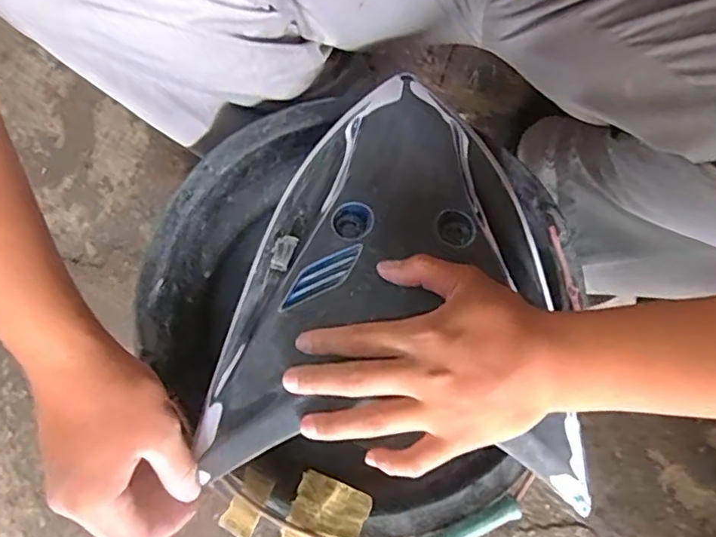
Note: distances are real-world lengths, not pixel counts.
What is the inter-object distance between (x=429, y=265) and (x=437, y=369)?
0.232ft

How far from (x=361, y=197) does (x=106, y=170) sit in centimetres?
44.2

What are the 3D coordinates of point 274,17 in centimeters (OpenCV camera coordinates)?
(-5.5, -16.4, 37.9)

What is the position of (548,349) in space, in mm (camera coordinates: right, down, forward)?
(113, 48, 344)

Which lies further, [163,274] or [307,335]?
[163,274]

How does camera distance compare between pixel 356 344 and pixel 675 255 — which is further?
pixel 675 255

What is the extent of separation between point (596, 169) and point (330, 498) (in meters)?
0.363

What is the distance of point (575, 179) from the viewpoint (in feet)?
1.838

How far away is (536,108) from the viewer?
0.695m

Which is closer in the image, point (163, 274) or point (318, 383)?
point (318, 383)

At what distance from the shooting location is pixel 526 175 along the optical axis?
45.0cm

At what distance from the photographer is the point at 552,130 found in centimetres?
61.6

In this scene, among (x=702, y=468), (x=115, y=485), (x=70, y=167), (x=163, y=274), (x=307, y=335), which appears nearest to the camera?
(x=115, y=485)

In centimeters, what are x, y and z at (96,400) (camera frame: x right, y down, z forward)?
(-14.4, 7.3, 31.9)

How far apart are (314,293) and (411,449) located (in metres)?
0.121

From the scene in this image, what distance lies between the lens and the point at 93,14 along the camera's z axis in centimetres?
31.6

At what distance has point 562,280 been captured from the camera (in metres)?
0.429

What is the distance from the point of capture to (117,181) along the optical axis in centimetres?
71.7

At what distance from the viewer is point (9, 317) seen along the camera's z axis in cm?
30.1

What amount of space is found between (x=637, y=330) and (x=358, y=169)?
217 millimetres

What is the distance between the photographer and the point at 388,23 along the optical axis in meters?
0.467

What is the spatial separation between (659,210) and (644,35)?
0.405 feet

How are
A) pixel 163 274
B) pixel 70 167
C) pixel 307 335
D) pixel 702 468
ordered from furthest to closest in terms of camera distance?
pixel 70 167 > pixel 702 468 > pixel 163 274 > pixel 307 335
